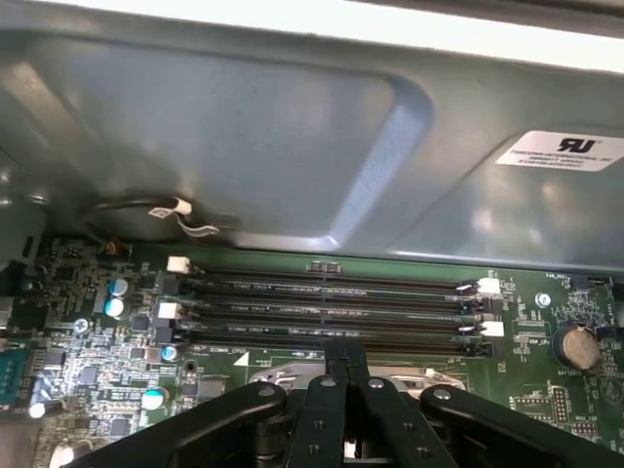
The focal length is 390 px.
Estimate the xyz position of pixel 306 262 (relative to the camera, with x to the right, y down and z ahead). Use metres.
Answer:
(-0.003, 0.012, 0.192)

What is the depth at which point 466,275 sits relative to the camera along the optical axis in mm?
199

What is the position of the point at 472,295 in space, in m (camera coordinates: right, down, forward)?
(0.078, 0.028, 0.187)

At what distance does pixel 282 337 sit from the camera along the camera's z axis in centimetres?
18.1

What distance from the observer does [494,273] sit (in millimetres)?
204

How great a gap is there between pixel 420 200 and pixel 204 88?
7.9cm

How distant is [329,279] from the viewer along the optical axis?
0.626 feet

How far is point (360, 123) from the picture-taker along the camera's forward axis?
0.094 m

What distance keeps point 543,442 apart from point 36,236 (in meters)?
0.174

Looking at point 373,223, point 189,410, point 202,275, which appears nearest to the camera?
point 189,410

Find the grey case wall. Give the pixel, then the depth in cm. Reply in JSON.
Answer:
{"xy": [293, 147], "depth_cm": 10.7}

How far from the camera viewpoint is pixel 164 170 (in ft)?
0.403

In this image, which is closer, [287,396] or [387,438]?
[387,438]

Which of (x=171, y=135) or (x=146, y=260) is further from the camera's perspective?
(x=146, y=260)

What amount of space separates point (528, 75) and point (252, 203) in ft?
0.332

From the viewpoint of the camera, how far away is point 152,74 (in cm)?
8.0

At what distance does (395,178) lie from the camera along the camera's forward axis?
0.382 ft

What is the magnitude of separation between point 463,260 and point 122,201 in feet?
0.523
